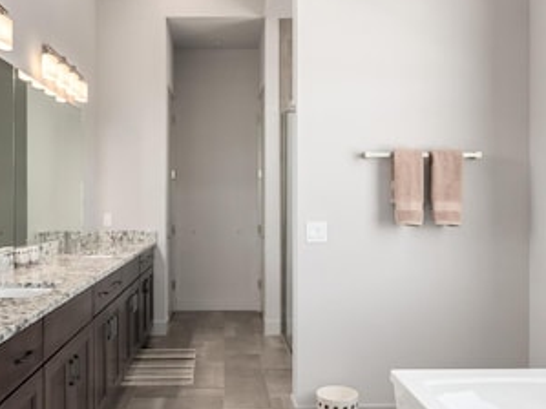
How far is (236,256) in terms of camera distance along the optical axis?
6259 millimetres

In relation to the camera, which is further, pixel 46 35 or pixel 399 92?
pixel 46 35

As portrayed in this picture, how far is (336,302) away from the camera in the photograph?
3049mm

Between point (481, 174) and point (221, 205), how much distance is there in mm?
3576

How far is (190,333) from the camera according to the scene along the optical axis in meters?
5.16

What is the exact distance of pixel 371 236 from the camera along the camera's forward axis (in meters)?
3.07

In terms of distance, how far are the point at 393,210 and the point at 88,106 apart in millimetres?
2930

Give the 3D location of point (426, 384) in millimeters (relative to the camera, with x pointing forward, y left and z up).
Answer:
(2141, -574, -685)

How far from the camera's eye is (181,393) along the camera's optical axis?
3554mm

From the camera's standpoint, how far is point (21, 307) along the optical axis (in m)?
1.84

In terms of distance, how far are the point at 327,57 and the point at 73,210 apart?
7.71 ft

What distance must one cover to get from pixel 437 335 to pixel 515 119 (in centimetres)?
127

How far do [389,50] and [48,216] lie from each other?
2.42 metres

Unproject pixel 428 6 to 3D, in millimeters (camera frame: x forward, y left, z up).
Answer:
(3108, -843, 1093)

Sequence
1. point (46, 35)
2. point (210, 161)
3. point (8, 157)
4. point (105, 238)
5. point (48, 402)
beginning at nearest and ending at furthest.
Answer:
point (48, 402), point (8, 157), point (46, 35), point (105, 238), point (210, 161)

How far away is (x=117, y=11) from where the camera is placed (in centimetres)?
508

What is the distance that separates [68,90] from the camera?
394cm

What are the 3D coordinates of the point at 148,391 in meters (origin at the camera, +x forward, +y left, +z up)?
(3.57, 0.84, -1.25)

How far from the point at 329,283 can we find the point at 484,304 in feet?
2.85

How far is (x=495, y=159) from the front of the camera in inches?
124

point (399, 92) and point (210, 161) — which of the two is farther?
point (210, 161)

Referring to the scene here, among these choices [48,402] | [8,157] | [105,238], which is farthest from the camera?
[105,238]
